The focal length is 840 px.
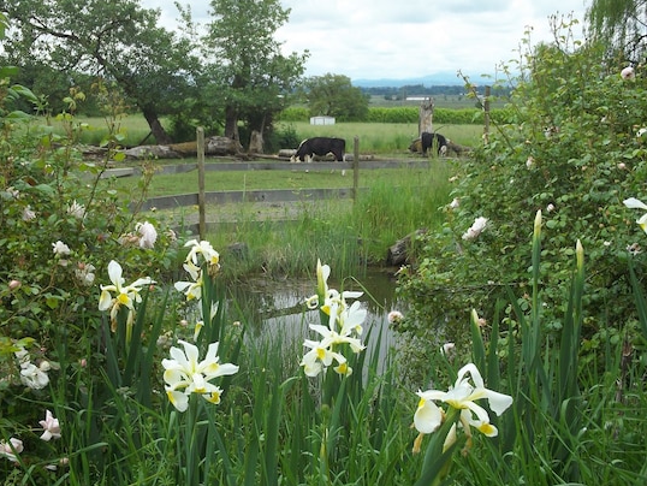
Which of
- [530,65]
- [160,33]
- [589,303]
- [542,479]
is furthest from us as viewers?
[160,33]

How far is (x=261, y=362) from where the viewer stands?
249cm

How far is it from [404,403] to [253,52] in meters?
18.9

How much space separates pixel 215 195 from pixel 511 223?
6.87m

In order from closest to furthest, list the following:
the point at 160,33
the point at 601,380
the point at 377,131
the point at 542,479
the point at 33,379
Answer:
the point at 542,479, the point at 33,379, the point at 601,380, the point at 160,33, the point at 377,131

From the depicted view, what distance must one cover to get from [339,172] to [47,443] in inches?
596

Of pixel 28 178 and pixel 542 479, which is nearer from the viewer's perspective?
pixel 542 479

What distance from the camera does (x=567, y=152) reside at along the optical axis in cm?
410

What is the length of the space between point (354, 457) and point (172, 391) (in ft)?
1.80

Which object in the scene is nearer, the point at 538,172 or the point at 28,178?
the point at 28,178

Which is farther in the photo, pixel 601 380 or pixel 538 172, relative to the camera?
pixel 538 172

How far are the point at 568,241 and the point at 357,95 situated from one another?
92.8 feet

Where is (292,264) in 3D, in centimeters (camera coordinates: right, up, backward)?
(-29, -20, -791)

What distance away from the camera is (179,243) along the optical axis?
332 cm

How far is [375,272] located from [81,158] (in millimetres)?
5338

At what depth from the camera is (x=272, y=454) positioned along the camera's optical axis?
5.59 feet

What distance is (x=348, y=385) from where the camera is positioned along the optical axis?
2.11m

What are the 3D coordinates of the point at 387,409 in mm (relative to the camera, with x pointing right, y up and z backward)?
(178, -461, -2336)

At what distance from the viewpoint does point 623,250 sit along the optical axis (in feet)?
10.7

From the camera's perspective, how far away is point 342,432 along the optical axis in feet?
7.02

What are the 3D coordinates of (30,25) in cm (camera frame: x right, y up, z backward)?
(-688, 510, -1969)

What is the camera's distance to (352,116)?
3257 cm

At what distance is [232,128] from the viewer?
21489 mm
